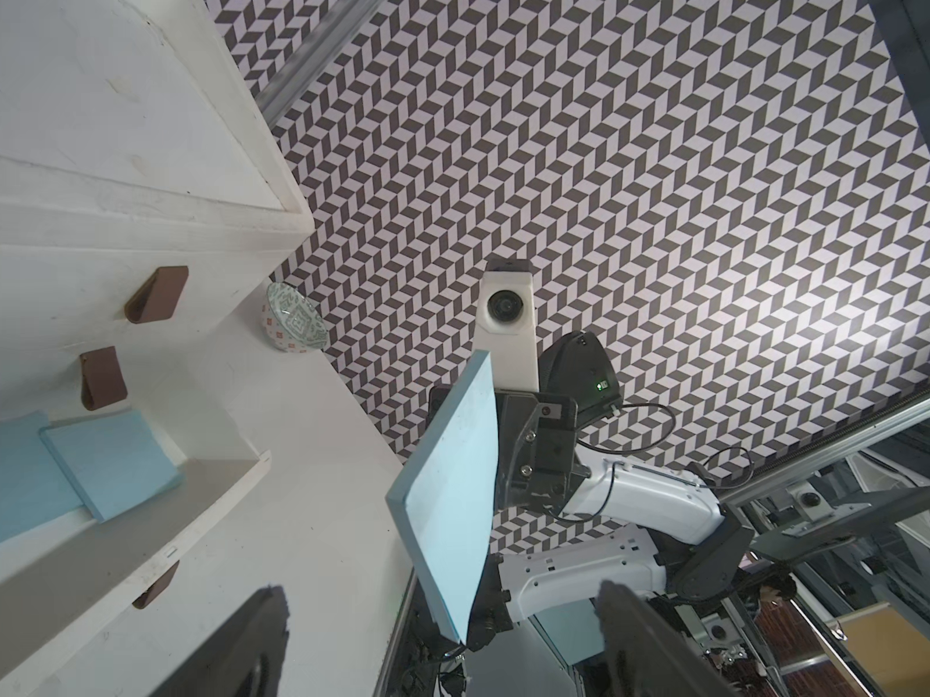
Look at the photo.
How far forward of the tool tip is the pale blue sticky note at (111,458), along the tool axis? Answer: 0.200 m
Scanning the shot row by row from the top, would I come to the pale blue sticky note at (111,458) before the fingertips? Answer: yes
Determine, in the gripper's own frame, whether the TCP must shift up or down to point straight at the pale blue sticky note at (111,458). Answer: down
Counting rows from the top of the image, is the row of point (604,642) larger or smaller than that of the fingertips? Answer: larger
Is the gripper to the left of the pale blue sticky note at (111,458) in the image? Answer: no
